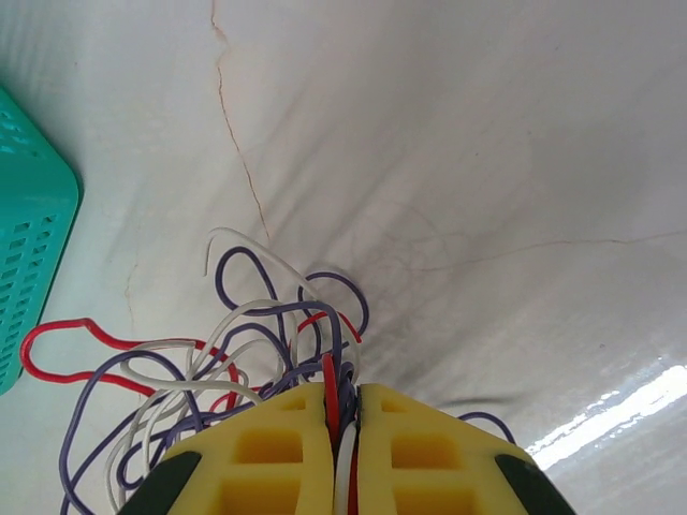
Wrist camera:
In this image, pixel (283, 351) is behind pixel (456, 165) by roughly 3 cm.
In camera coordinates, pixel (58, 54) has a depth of 21 cm.
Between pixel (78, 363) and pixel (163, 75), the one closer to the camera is pixel (163, 75).
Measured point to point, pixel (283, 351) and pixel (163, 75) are 13 cm apart.
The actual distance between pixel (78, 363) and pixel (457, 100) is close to 26 cm.
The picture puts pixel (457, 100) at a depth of 13 cm.
